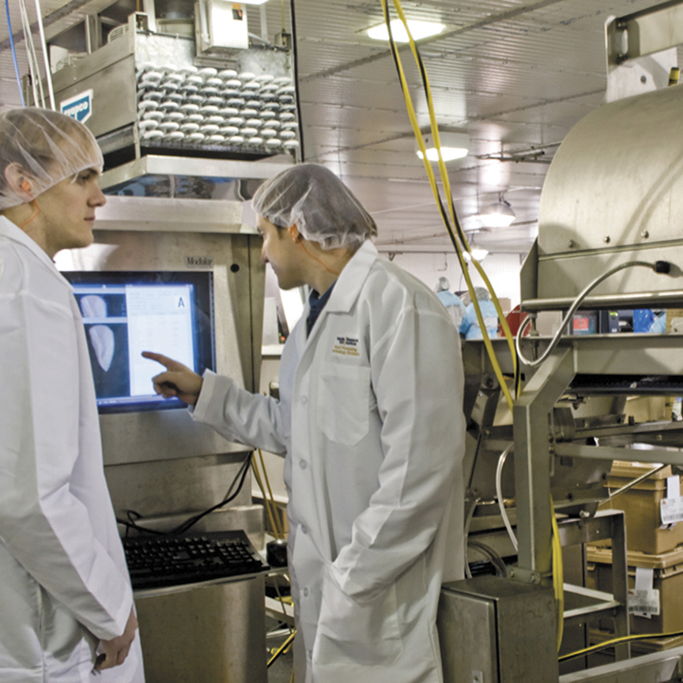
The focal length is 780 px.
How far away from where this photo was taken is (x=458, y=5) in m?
3.91

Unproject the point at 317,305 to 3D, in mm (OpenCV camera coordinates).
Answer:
(-53, -79, 1733)

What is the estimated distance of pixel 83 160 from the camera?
1.35m

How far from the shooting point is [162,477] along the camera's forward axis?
6.32 ft

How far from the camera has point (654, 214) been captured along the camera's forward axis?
1642 millimetres

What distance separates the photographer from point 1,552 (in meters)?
1.19

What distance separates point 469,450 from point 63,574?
3.89 ft

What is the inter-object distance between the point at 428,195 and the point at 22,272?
850cm

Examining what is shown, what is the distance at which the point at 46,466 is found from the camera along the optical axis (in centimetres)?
114

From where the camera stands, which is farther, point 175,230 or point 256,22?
point 256,22

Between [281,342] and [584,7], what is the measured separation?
97.2 inches

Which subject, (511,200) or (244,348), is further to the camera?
(511,200)

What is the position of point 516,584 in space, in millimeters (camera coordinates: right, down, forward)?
(325, 452, 1458)

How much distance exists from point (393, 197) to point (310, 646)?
8.31 meters

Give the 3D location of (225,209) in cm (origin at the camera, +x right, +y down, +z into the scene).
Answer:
(-29, -33, 197)

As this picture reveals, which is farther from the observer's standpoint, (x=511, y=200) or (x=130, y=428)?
(x=511, y=200)

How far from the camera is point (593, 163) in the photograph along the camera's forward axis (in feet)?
5.80

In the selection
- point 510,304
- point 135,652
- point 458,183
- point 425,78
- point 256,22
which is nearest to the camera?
point 135,652

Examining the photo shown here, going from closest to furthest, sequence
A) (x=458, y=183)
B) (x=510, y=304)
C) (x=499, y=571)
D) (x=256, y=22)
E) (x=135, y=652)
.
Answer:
(x=135, y=652)
(x=499, y=571)
(x=256, y=22)
(x=458, y=183)
(x=510, y=304)

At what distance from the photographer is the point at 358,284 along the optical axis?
61.5 inches

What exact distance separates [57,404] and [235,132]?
0.83m

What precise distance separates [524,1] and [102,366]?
3.12 metres

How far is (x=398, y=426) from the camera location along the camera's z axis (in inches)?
55.4
